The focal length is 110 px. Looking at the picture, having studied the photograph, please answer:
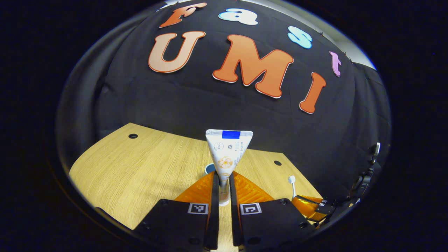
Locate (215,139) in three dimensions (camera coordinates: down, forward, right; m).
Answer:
(0.013, 0.119, -0.009)

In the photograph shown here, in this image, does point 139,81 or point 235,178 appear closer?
point 235,178

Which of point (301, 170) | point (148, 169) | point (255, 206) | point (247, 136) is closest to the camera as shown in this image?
point (255, 206)

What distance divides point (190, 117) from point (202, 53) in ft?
1.236

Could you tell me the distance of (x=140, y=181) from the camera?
10.39 inches

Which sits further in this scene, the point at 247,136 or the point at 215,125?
the point at 215,125

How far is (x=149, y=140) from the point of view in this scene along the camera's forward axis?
503 mm

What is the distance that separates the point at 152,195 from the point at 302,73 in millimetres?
908

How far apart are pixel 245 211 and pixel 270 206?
0.020m

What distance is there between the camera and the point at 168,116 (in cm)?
55.8

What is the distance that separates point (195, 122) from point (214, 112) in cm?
12.9

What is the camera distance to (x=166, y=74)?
0.447 metres

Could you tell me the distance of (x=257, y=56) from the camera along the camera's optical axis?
39.9 centimetres

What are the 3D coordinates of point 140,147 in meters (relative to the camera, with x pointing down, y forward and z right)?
(0.103, 0.430, -0.402)

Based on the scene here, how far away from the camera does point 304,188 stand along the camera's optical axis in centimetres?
39.7

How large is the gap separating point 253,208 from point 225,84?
52.7cm

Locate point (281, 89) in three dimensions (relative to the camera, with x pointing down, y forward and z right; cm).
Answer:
(-23.3, 49.5, 30.1)

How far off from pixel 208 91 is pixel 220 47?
253 millimetres

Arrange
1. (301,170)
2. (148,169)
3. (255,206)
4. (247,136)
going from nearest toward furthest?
(255,206) < (247,136) < (148,169) < (301,170)

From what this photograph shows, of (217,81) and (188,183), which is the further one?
(217,81)

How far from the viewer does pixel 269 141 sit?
679 mm

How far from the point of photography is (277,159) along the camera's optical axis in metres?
0.666

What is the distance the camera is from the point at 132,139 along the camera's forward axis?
0.452 meters
